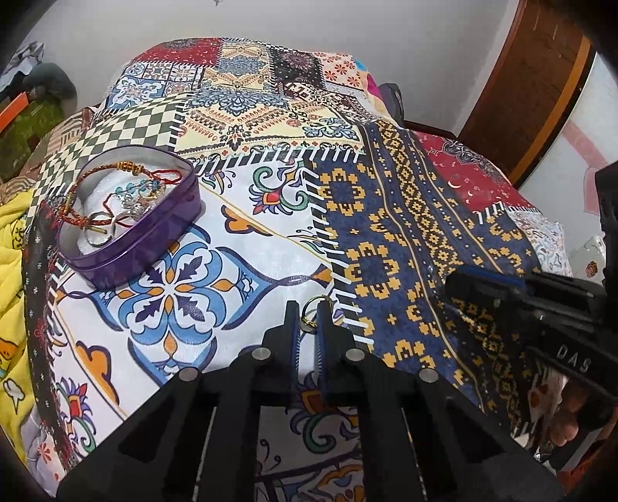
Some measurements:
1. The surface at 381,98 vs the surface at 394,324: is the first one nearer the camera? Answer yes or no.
No
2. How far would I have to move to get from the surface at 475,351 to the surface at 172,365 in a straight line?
18.5 cm
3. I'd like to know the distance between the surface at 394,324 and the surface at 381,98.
73.1 cm
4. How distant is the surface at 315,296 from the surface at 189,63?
62.3 cm
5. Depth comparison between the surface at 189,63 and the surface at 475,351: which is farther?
The surface at 189,63
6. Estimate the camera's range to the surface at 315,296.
13.4 cm
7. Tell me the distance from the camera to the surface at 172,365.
9.0 cm
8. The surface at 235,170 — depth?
17.3 cm
